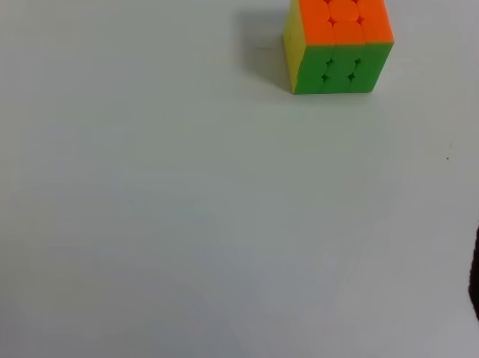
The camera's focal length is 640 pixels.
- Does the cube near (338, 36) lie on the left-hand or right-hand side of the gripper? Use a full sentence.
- Compared with the jaws, the cube near (338, 36) is off to the right.
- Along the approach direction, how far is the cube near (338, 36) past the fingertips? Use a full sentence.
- The cube near (338, 36) lies ahead of the gripper tips, along the gripper axis, by 27.7 cm.
